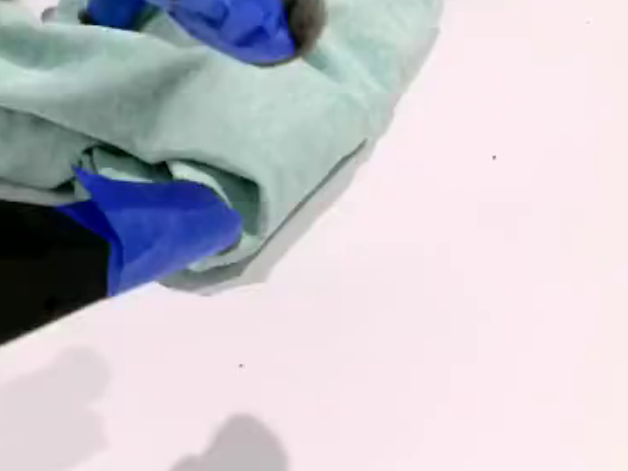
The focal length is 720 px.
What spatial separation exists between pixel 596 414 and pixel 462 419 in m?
0.03

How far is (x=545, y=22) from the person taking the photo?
30.2 centimetres

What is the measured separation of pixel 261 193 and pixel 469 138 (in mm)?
83

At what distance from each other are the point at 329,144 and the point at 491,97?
77mm

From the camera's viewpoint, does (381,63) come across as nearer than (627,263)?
No

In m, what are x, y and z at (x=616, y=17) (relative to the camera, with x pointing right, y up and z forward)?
(0.121, 0.096, 0.299)

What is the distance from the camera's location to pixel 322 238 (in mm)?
200

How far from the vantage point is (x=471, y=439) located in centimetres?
14.4

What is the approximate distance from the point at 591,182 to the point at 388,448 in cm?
11.2

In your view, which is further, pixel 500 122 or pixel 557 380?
pixel 500 122

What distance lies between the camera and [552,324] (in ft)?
0.55

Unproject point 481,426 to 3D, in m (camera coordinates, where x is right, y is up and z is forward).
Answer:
(0.033, -0.042, 0.147)

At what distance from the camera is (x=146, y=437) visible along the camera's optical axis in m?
0.15

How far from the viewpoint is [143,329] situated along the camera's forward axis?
0.582ft

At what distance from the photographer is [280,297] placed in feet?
0.60

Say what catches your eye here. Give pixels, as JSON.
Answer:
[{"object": "shirt", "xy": [354, 29]}]

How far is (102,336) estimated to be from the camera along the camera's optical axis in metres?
0.18

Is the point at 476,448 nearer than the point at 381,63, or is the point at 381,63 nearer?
the point at 476,448
